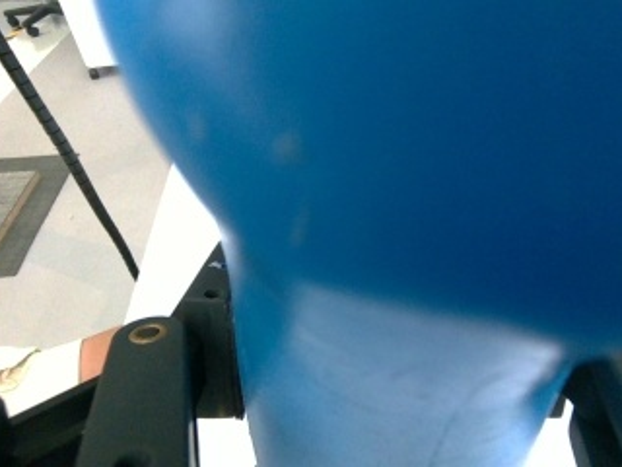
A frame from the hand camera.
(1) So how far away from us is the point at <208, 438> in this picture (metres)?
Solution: About 0.259 m.
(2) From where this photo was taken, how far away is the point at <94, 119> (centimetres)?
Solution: About 105.7 cm.
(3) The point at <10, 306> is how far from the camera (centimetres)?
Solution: About 70.3 cm.
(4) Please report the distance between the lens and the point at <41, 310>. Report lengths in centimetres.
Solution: About 70.2 cm.
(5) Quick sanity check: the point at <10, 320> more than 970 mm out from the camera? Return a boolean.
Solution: False
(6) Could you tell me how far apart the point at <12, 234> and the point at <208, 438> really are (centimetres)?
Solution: About 75.1 cm.
